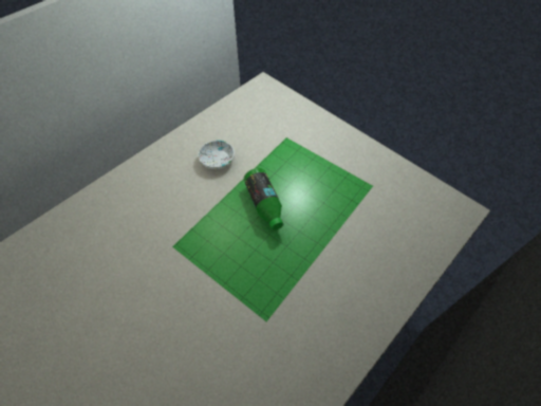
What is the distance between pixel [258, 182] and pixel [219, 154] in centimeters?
around 18.1 centimeters
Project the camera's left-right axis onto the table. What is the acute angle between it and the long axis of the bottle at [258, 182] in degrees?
around 69°
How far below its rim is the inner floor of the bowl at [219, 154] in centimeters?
around 2.2 centimeters
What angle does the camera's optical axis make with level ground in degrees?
around 56°
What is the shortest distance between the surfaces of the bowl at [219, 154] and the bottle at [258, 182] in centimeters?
around 6.8 centimeters
